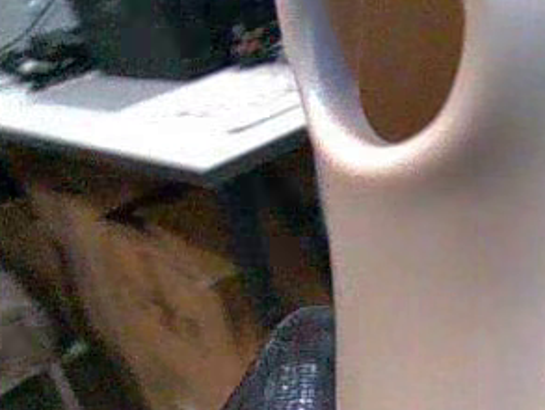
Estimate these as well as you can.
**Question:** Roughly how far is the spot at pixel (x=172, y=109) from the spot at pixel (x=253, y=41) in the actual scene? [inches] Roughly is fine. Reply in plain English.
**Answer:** Somewhere around 6 in.

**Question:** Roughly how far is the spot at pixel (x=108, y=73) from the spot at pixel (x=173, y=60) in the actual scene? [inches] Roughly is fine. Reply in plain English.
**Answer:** Somewhere around 7 in.

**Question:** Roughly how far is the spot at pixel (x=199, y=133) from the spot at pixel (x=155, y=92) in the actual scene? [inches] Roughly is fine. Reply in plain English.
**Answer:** Somewhere around 9 in.

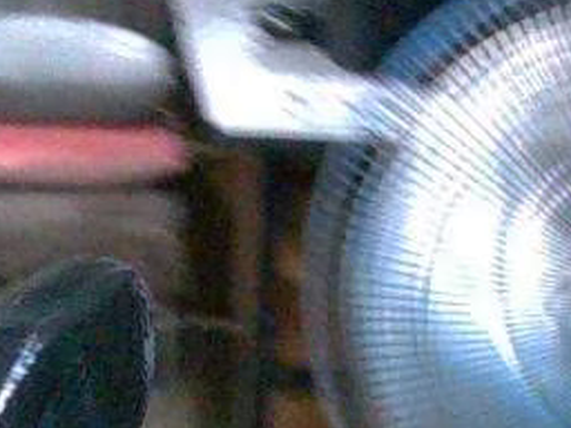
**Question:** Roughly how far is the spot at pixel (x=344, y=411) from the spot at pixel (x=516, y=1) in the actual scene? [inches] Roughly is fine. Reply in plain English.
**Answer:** Somewhere around 12 in.

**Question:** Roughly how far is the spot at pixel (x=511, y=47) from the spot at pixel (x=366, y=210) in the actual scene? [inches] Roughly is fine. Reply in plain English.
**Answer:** Somewhere around 6 in.

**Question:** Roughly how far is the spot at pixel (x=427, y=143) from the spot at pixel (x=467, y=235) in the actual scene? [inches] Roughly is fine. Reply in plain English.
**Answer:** Somewhere around 3 in.

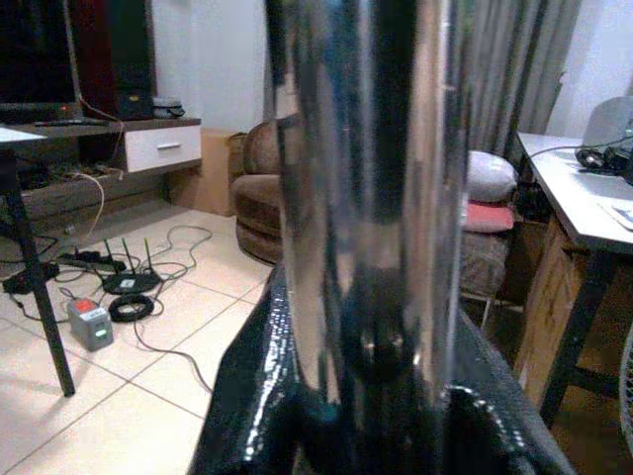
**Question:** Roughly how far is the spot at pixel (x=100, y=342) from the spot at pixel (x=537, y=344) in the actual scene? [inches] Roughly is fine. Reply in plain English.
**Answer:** Somewhere around 49 in.

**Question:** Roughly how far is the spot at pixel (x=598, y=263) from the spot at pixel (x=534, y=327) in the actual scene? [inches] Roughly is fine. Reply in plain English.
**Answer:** Somewhere around 20 in.

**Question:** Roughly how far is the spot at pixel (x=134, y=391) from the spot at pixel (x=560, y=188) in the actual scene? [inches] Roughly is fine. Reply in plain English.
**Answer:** Somewhere around 46 in.

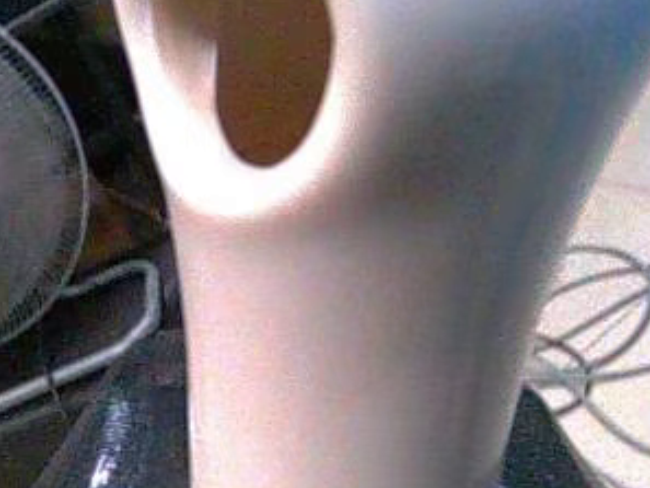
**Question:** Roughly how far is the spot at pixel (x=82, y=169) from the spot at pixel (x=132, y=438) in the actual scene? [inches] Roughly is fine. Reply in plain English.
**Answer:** Somewhere around 42 in.

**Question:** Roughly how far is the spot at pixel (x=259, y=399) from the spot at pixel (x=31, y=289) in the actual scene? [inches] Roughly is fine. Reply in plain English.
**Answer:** Somewhere around 44 in.

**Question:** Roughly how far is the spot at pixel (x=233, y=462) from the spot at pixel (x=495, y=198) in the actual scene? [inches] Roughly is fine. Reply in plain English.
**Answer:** Somewhere around 1 in.

